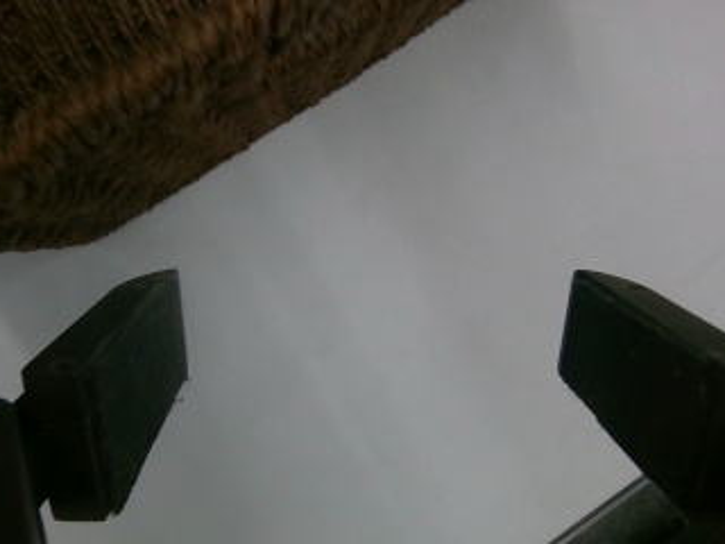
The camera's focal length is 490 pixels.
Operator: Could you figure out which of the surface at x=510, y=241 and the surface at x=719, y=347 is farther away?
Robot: Looks like the surface at x=510, y=241.
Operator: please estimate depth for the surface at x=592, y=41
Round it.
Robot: It's 9 inches away.
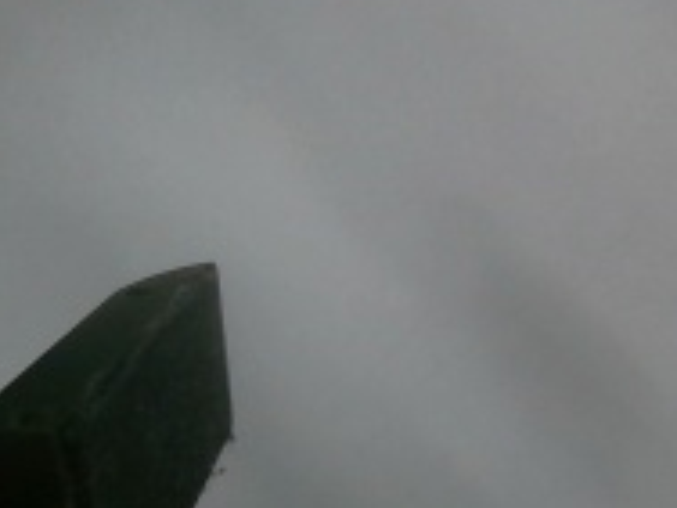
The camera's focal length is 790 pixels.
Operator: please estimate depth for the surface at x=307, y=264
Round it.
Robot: It's 6 inches away.
